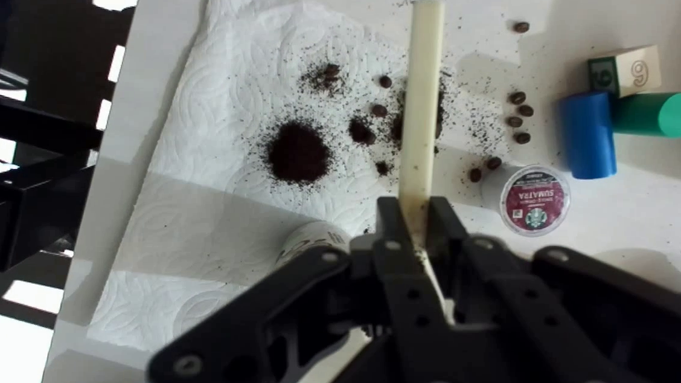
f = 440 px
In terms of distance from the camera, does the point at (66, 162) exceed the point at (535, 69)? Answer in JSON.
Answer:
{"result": true}
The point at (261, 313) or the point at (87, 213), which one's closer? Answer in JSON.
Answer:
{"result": "point at (261, 313)"}
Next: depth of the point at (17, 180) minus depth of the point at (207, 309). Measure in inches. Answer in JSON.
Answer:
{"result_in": 7.0}
